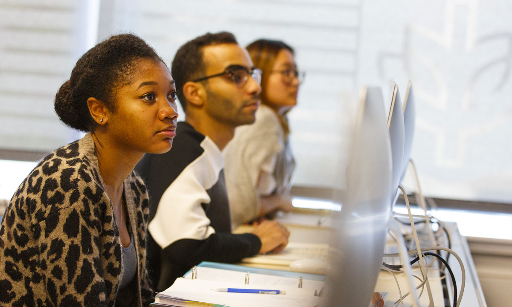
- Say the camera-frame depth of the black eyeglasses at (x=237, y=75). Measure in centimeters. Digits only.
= 181.7
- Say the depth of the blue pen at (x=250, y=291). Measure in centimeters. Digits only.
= 139.6
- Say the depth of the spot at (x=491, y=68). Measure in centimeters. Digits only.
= 236.7
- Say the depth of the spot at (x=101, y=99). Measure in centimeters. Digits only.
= 134.3
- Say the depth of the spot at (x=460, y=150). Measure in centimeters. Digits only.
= 239.3
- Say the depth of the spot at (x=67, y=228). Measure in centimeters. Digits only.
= 127.1
